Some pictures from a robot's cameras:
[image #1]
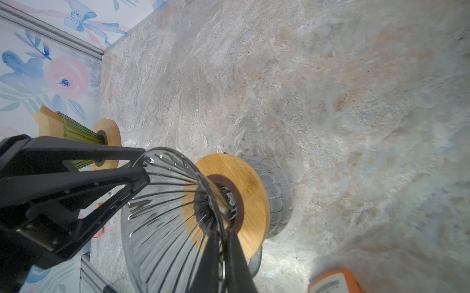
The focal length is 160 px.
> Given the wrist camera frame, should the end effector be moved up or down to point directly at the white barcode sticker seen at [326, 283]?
down
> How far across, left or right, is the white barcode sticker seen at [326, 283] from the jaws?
0.115 m right
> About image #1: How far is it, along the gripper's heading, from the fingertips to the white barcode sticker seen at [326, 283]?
approximately 0.033 m
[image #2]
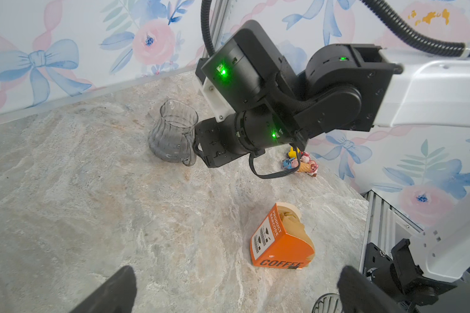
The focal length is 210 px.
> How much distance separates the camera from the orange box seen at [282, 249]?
approximately 0.356 m
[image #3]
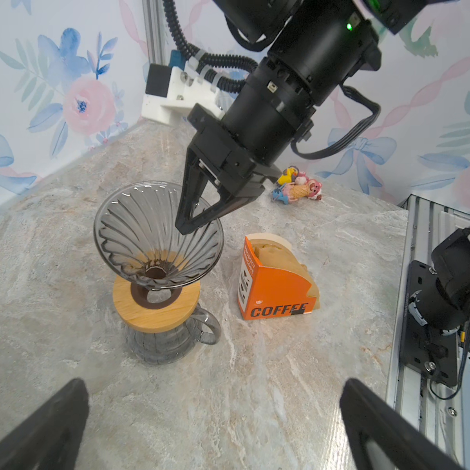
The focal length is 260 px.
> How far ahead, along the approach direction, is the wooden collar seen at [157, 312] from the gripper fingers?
approximately 0.165 m
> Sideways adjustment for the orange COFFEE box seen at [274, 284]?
0.081 m right
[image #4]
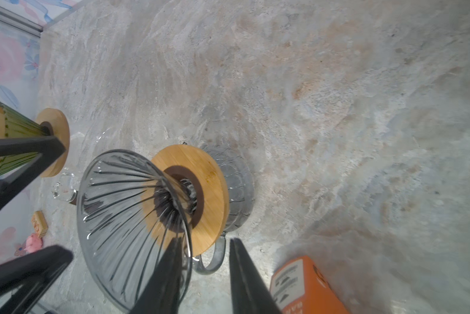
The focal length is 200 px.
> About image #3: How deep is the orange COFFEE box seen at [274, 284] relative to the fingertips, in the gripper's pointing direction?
approximately 0.227 m
